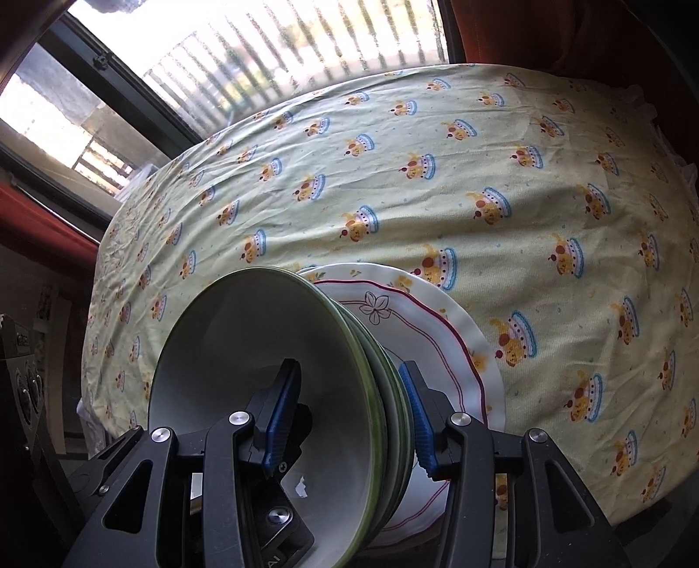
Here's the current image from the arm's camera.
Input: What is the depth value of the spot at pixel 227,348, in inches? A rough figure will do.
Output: 5 inches or so.
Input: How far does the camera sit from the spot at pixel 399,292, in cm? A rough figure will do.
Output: Approximately 15 centimetres.
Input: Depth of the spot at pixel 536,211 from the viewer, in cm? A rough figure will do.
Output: Roughly 18 centimetres.
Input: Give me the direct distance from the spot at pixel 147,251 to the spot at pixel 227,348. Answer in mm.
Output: 402 millimetres
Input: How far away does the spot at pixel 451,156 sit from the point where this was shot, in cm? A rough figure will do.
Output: About 23 centimetres from the camera.
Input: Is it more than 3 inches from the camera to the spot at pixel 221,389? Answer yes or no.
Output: yes
